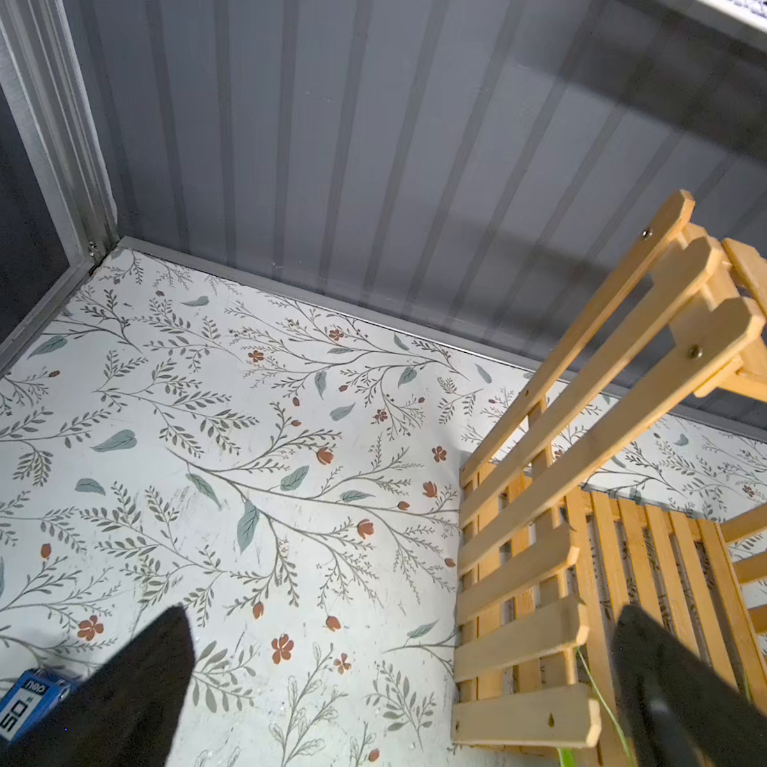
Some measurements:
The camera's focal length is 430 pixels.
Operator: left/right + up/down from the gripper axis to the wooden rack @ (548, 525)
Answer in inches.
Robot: 3.6in to the right and 4.1in down
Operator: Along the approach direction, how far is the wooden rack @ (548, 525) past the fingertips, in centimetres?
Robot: about 13.6cm
